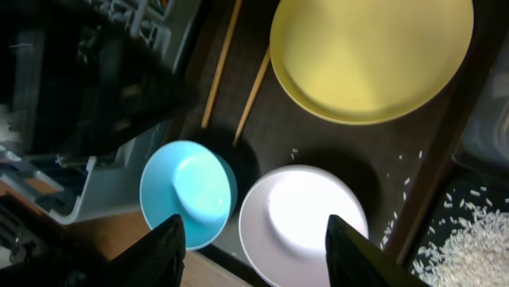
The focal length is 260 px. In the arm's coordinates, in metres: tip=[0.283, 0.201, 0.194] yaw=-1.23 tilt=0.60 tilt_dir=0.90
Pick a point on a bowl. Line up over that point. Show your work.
Bowl: pixel (188, 184)
Spot straight below the gripper: (313, 187)
Error right in the image ≈ -0.160 m
Error up in the image ≈ -0.004 m
Image right, in the arm's axes = (cos(yaw), sin(yaw)) = (cos(-1.23), sin(-1.23)) = (0.334, -0.942)
Image up, in the arm's axes = (-sin(yaw), cos(yaw)) = (0.942, 0.334)
Move = error right × image right + error up × image up = -0.160 × (0.334, -0.942) + (-0.004) × (0.942, 0.334) = (-0.057, 0.149) m
Target = tip + move = (0.283, 0.201) + (-0.057, 0.149) = (0.226, 0.350) m
Length of the move = √((-0.057)² + 0.149²) = 0.160 m
Lined up before the move (within 0.02 m)? 0.160 ≥ 0.02, so no
